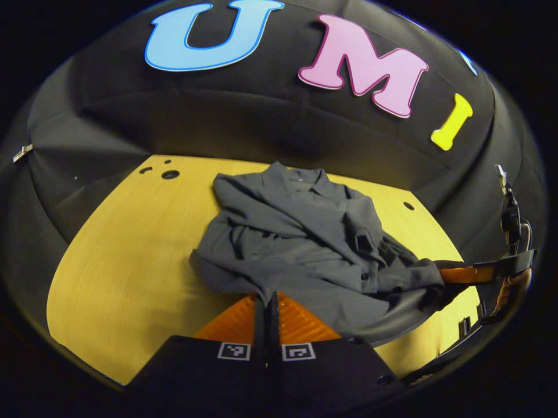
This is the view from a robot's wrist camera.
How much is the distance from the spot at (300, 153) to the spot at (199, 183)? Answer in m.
Roughly 0.32 metres.

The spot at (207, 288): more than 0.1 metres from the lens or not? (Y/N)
Y.

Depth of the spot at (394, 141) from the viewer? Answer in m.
Roughly 0.50 metres.

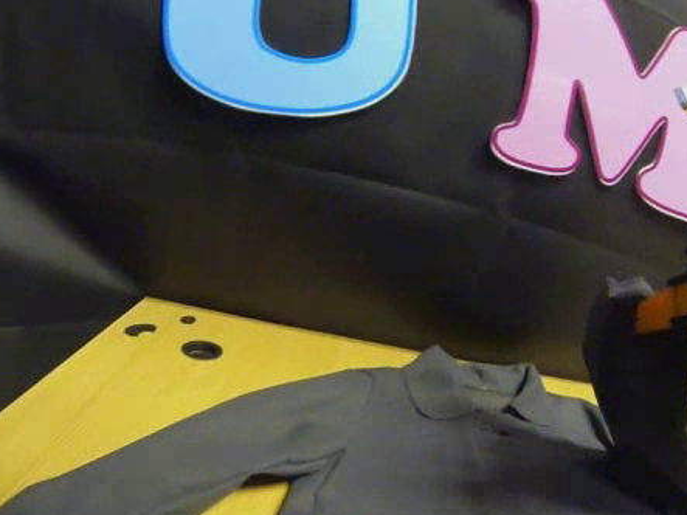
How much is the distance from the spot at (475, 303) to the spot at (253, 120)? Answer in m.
Roughly 0.40 metres.

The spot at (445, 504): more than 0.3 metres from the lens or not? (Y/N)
Y.

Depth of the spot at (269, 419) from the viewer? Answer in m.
Roughly 0.47 metres.

